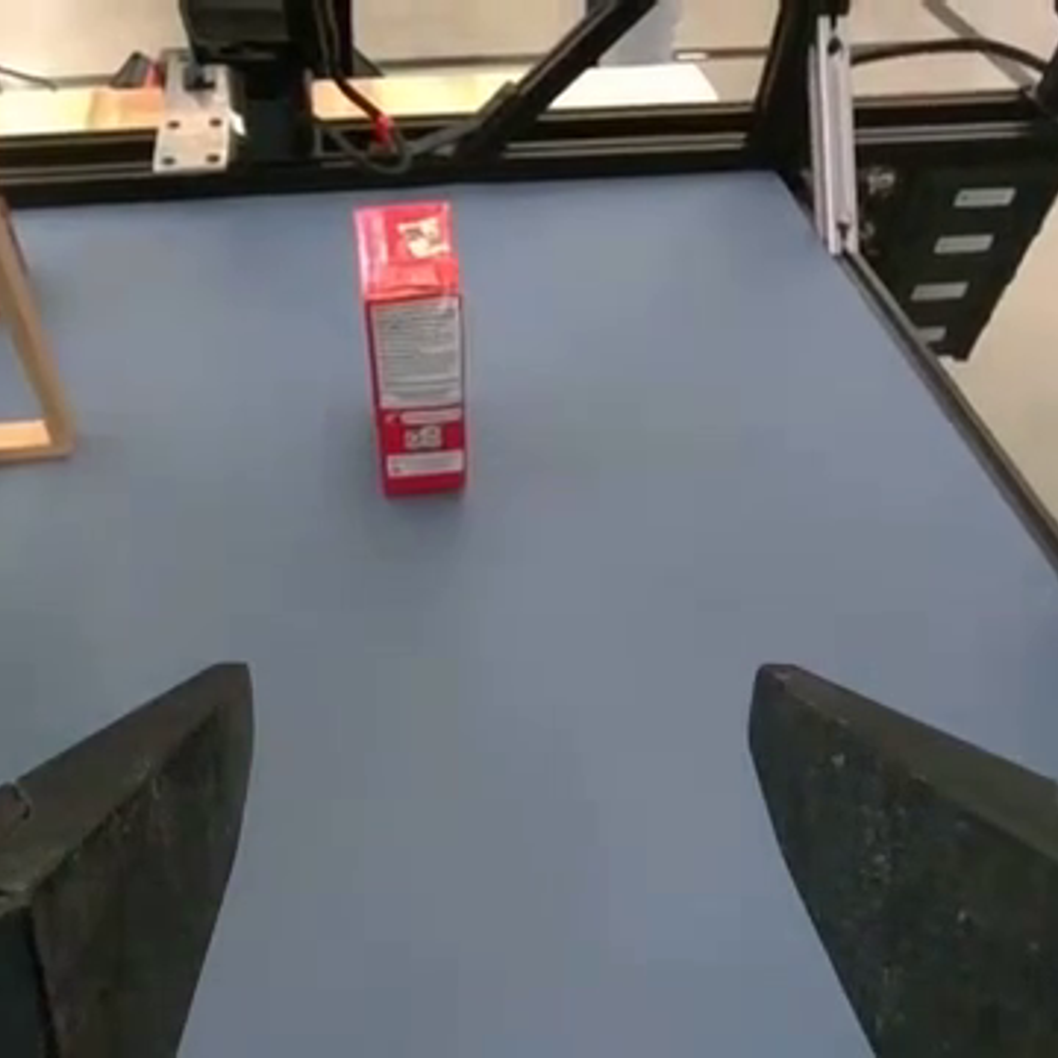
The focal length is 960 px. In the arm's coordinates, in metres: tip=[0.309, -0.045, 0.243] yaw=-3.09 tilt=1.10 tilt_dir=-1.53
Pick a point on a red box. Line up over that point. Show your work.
Red box: pixel (412, 342)
Where the gripper would land: below the image
Offset right in the image ≈ -0.011 m
Offset up in the image ≈ 0.270 m
Image right, in the arm's axes = (cos(yaw), sin(yaw)) = (cos(-3.09), sin(-3.09)) = (-0.999, -0.052)
Image up, in the arm's axes = (-sin(yaw), cos(yaw)) = (0.052, -0.999)
Move = offset right × image right + offset up × image up = -0.011 × (-0.999, -0.052) + 0.270 × (0.052, -0.999) = (0.025, -0.269) m
Goal = tip + move = (0.309, -0.045) + (0.025, -0.269) = (0.334, -0.314) m
Distance to move = √(0.025² + (-0.269)²) = 0.270 m
Lined up to begin with (within 0.02 m)? 0.270 ≥ 0.02, so no
